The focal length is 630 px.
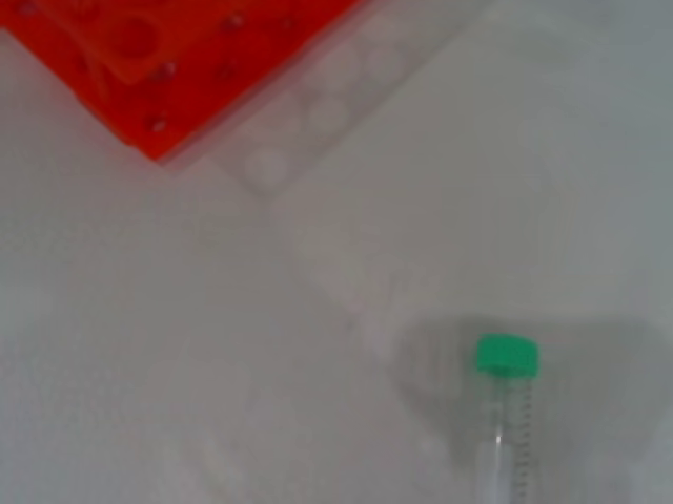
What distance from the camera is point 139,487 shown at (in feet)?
0.778

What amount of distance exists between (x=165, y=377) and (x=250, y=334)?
3.7 cm

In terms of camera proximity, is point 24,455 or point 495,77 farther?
point 495,77

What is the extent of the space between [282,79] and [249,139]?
0.128 feet

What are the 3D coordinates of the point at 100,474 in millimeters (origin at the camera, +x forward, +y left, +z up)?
(237, 89, -81)

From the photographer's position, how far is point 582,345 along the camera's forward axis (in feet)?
0.926

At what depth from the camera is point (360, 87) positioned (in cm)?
31.3

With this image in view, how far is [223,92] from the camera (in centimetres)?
28.4

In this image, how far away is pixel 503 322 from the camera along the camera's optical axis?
0.281 metres

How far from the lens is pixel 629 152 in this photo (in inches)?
12.75

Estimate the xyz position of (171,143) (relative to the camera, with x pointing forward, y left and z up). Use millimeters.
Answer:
(277, 74, 48)

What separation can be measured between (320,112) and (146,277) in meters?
0.112

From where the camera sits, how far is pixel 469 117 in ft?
1.039

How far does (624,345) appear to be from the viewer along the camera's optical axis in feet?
0.934

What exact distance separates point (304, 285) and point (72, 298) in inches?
3.66

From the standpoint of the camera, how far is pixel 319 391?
0.259 metres

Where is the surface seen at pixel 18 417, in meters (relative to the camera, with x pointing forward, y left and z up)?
(0.239, 0.121, -0.061)

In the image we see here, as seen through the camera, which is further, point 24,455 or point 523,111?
point 523,111

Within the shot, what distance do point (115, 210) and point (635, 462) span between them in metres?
0.242

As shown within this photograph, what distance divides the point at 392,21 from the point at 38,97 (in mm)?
174
